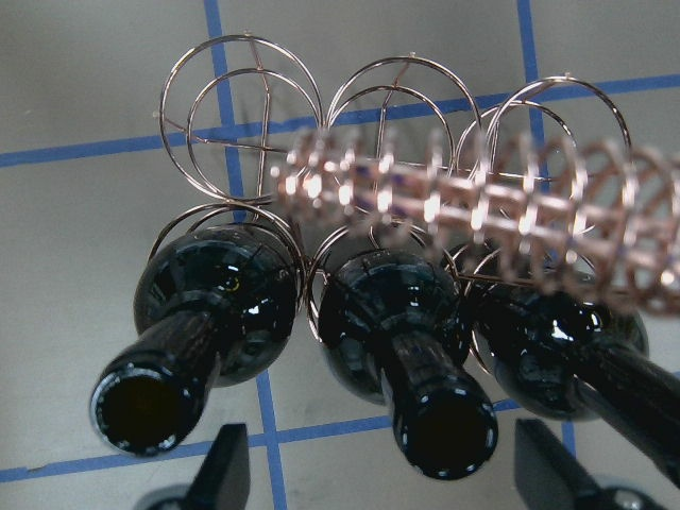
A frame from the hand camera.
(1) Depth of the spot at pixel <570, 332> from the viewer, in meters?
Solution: around 0.21 meters
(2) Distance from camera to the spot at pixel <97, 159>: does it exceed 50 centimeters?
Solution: no
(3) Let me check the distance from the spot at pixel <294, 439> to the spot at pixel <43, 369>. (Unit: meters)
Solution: around 0.20 meters
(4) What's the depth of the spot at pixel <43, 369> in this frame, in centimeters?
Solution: around 37 centimeters
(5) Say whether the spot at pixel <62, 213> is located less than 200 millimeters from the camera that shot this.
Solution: no
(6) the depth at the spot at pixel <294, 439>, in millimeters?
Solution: around 384 millimeters
